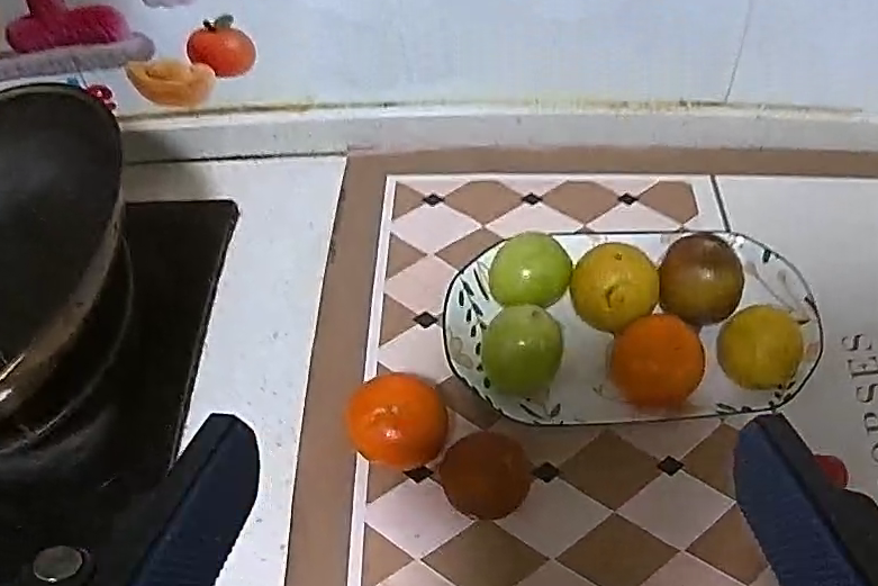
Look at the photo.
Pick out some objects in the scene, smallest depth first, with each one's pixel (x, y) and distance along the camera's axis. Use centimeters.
1. orange fruit: [485, 475]; 37.5 cm
2. orange fruit: [395, 420]; 39.9 cm
3. orange fruit: [657, 361]; 41.9 cm
4. green apple: [522, 353]; 41.9 cm
5. yellow fruit: [761, 346]; 42.2 cm
6. yellow fruit: [613, 286]; 44.6 cm
7. brown round fruit: [702, 279]; 45.3 cm
8. white oval plate: [581, 391]; 45.5 cm
9. green apple: [532, 268]; 46.5 cm

